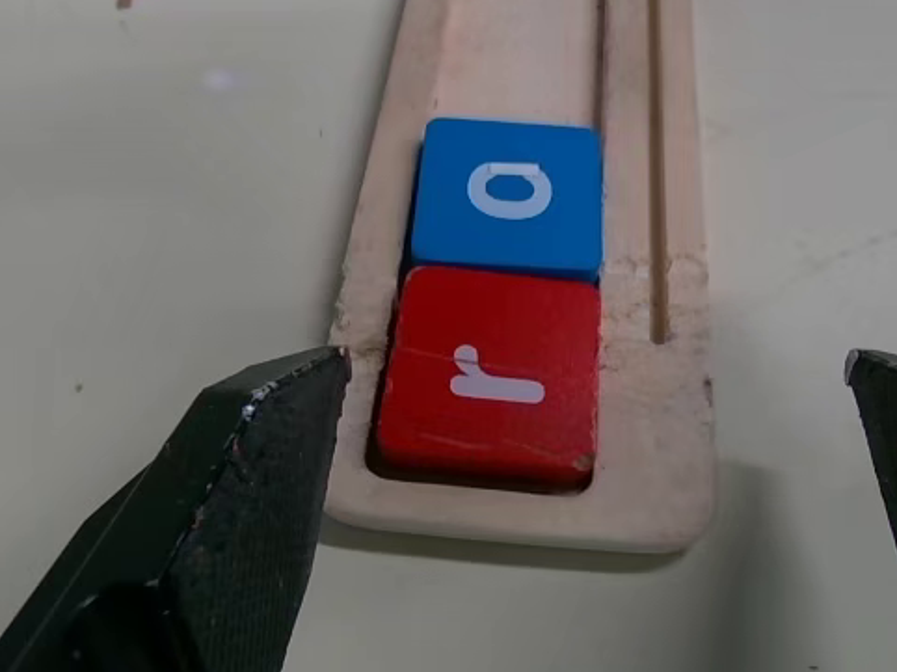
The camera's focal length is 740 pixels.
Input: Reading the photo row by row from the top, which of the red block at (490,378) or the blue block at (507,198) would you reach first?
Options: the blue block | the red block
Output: the blue block
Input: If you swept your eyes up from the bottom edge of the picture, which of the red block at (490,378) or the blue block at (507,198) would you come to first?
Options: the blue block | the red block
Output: the red block
